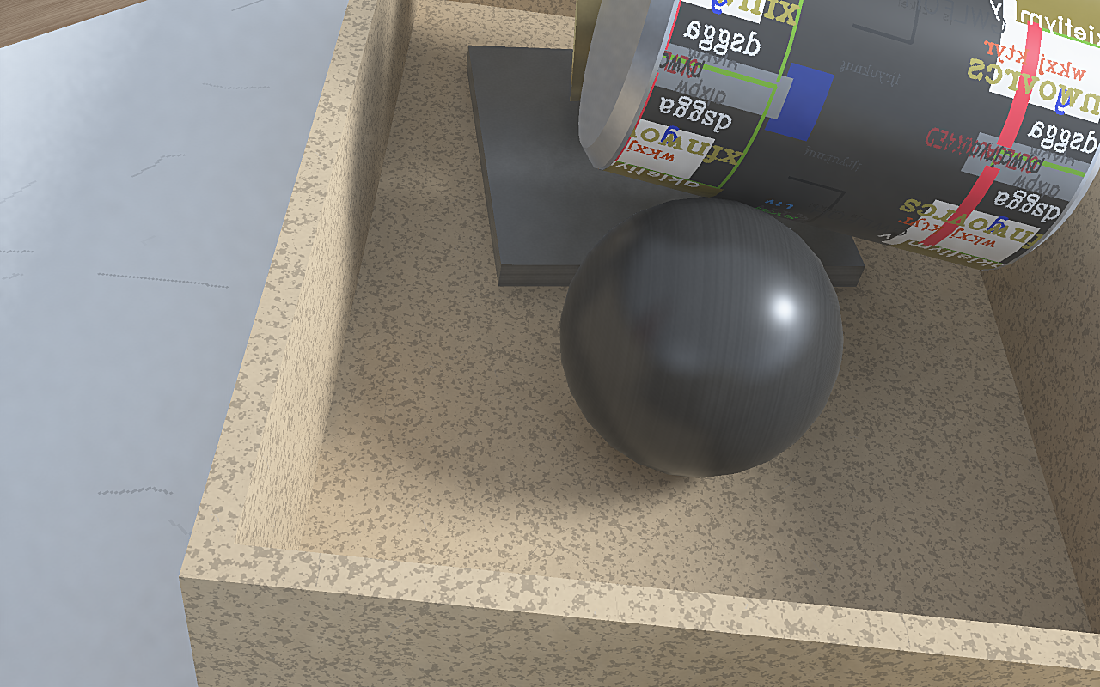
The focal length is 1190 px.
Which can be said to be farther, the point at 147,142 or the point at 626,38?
the point at 147,142

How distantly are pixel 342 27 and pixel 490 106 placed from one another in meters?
0.099

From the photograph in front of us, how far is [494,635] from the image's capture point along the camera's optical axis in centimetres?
18.9

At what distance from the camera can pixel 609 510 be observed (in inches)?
11.34

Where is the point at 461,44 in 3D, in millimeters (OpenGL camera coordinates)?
(-31, 105, -417)

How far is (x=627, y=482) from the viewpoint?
29.5 centimetres

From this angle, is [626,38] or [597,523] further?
[597,523]

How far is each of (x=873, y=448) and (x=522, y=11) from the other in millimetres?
216

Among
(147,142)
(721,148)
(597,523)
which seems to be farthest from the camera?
(147,142)

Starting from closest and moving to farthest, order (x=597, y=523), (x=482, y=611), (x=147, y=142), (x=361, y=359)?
(x=482, y=611)
(x=597, y=523)
(x=361, y=359)
(x=147, y=142)

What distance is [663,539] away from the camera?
11.19 inches

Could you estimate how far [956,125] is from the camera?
259mm

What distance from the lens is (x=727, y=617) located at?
188mm

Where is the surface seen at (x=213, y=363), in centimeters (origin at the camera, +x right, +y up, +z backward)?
(-8.7, -0.5, -30.7)

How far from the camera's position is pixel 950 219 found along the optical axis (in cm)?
27.5

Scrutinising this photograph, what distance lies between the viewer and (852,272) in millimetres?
351

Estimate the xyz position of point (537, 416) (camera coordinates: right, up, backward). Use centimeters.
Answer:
(-0.3, -1.9, -30.6)

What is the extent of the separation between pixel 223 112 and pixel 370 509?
162 millimetres

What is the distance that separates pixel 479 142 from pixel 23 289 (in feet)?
0.461

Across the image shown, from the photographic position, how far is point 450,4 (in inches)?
17.09

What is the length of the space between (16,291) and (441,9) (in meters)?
0.188

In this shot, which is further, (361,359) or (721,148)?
(361,359)

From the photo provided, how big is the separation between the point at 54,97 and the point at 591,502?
218mm
